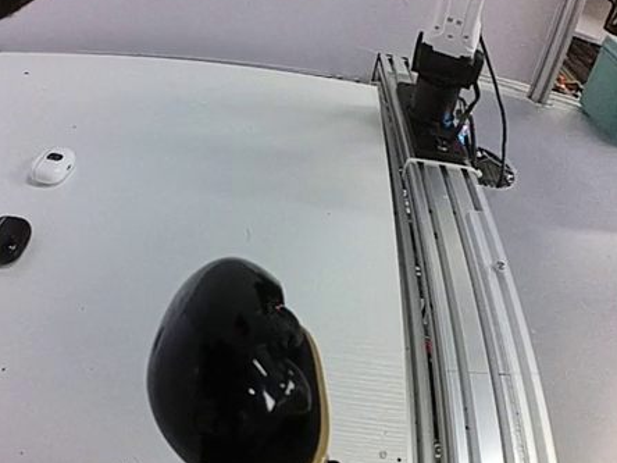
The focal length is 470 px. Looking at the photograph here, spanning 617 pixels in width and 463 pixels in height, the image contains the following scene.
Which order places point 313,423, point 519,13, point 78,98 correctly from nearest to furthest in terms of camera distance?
point 313,423 < point 78,98 < point 519,13

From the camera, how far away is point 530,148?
2.158ft

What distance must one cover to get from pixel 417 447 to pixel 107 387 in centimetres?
23.5

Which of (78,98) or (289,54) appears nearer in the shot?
(78,98)

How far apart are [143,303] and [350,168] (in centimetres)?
29.3

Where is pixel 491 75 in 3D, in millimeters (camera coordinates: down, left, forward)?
(-266, -318, 747)

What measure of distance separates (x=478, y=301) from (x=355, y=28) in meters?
0.520

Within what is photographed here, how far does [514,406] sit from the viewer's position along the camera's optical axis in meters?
0.345

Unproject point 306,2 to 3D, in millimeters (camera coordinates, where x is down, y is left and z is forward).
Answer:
(-373, -2, 710)

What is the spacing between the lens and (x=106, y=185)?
1.563 ft

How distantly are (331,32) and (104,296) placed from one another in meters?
0.581

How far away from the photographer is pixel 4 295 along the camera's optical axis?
35.4 centimetres

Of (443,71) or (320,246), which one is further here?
(443,71)

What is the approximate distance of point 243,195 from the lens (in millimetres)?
495

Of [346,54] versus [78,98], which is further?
[346,54]

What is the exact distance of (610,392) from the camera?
365mm

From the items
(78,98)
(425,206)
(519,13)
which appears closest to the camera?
(425,206)

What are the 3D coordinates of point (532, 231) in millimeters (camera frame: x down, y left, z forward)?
(-1, -263, 513)

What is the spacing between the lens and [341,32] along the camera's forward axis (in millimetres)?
748

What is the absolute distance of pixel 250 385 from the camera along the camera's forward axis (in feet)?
0.227

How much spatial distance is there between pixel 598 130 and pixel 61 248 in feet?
2.914

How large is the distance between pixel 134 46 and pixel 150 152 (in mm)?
350

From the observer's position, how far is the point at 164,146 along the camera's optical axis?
539mm
